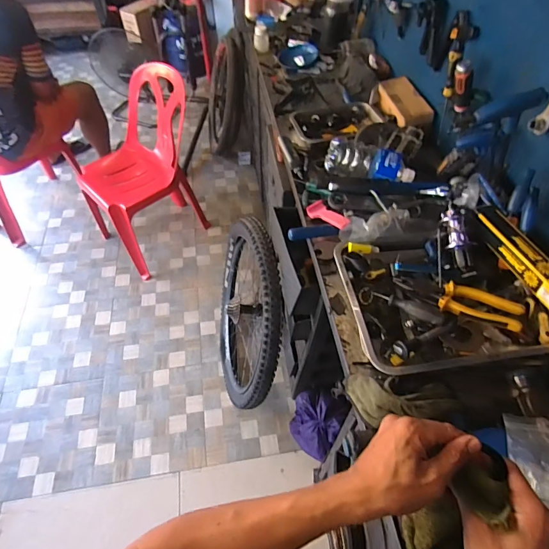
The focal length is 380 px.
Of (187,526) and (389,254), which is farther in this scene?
(389,254)

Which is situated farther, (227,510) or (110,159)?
(110,159)

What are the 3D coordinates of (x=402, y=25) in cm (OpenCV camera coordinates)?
(37.4, -72.7, 111.6)

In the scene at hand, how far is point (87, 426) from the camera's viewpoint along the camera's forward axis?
4.811ft

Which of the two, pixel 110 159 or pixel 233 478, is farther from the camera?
pixel 110 159

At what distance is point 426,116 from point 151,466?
56.56 inches

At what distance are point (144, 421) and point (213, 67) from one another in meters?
2.123

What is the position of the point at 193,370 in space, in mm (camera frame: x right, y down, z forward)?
(-336, 398, 1590)

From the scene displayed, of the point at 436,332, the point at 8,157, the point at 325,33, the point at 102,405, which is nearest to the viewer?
the point at 436,332

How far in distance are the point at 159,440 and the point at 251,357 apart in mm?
481

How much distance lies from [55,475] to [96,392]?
1.006ft

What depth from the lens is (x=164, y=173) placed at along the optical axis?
1.686 metres

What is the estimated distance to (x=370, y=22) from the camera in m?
1.352

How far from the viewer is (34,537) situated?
48.74 inches

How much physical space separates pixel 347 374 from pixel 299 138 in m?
0.712

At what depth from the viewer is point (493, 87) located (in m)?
0.829

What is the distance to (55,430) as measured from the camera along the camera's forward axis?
145.1 cm

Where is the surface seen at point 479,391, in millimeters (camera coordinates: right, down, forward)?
(349, 200, 651)

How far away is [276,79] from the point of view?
131.0 centimetres

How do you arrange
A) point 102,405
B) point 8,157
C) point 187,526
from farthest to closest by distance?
point 8,157 > point 102,405 > point 187,526

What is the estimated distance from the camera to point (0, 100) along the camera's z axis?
5.088ft

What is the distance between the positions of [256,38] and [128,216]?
2.782ft

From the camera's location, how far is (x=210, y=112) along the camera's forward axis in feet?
8.320
